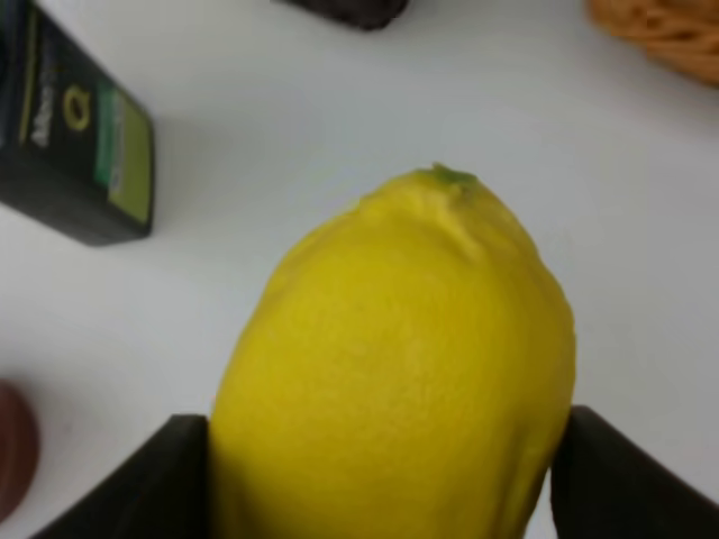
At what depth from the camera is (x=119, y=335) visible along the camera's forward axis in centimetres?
32.2

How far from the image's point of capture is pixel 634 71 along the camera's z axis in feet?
1.024

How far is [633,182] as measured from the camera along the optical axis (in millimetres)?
298

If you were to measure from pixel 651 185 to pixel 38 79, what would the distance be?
246 millimetres

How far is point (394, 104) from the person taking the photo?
1.075ft

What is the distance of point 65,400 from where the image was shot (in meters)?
0.319

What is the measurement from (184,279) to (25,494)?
0.237 meters

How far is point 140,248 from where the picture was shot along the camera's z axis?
328mm

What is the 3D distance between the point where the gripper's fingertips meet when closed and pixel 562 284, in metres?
0.192

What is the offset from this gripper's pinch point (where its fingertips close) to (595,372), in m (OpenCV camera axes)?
(0.093, 0.010, 0.161)

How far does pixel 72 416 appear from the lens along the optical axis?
1.038 ft

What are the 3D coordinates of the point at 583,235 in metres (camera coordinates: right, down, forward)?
(0.098, -0.017, 0.296)

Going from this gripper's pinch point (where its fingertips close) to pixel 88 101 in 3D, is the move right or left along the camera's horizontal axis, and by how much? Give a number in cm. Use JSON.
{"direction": "left", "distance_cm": 11.1}

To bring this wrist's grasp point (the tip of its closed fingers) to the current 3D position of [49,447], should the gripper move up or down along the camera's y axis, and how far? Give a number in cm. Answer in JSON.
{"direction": "down", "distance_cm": 4.9}

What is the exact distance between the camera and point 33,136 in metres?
0.228

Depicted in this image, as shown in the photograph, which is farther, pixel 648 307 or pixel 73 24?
pixel 73 24

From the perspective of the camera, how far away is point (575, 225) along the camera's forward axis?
298 millimetres

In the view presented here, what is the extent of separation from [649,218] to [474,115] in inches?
3.57

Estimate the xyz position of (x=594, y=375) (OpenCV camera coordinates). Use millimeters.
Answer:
(97, 42, 280)

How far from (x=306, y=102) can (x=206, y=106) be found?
0.171 ft

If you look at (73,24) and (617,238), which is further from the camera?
(73,24)

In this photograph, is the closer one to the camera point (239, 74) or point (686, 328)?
point (686, 328)

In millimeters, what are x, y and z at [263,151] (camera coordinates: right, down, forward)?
(-47, -61, 333)

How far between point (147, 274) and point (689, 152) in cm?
25.2

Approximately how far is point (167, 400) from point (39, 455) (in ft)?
0.203
